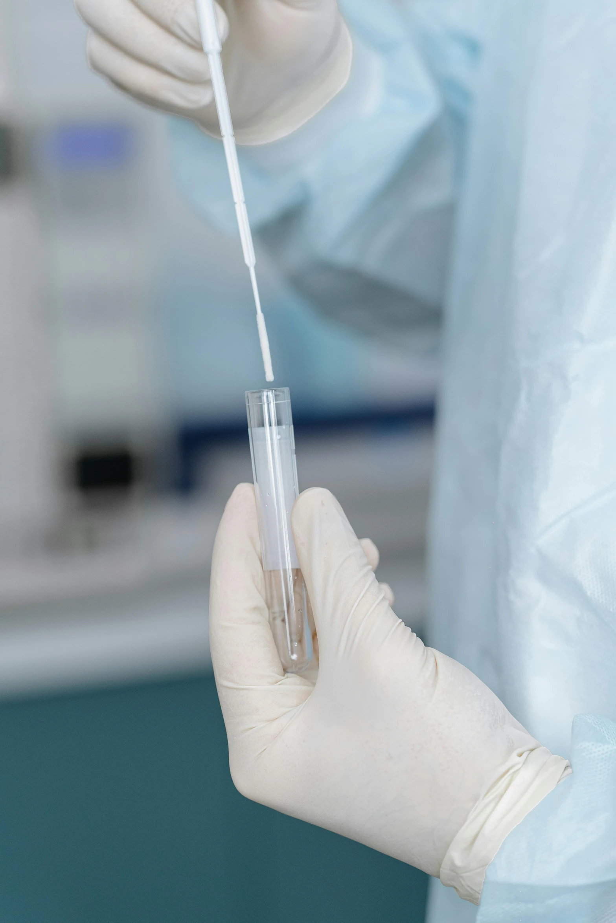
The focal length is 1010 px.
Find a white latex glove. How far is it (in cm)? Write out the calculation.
Location: (365, 710)
Edges: (217, 536), (494, 854)
Size in pixels = √((494 - 217)² + (854 - 536)²) = 422 px
True size ≈ 14.3 cm
Distance from the camera = focal length · true size / size in pixels = 1010 · 14.3 / 422 = 34.2 cm
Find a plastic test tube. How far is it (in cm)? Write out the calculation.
Location: (279, 521)
Edges: (268, 388), (293, 670)
Size in pixels = √((293 - 268)² + (670 - 388)²) = 283 px
True size ≈ 10.5 cm
Distance from the camera = focal length · true size / size in pixels = 1010 · 10.5 / 283 = 37.5 cm
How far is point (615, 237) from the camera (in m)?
0.36
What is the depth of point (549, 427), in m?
0.37
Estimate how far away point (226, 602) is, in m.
0.36
